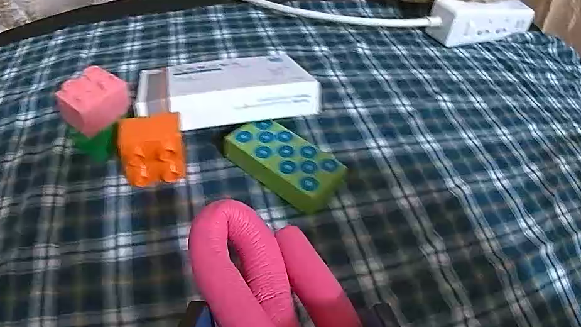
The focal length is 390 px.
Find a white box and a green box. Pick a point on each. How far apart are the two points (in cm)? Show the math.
White box: pixel (249, 88), depth ≈ 19.6 cm
Green box: pixel (302, 173), depth ≈ 18.9 cm
Offset in the image plane ≈ 5.3 cm
Depth offset = 19.6 - 18.9 = 0.7 cm
Distance = √(offset in the image plane² + depth offset²) = √(5.3² + 0.7²) = 5.3 cm
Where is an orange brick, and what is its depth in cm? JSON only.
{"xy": [152, 151], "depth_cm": 17.7}
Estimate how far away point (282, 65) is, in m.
0.228
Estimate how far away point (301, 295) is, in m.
0.128
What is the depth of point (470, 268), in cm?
18.0
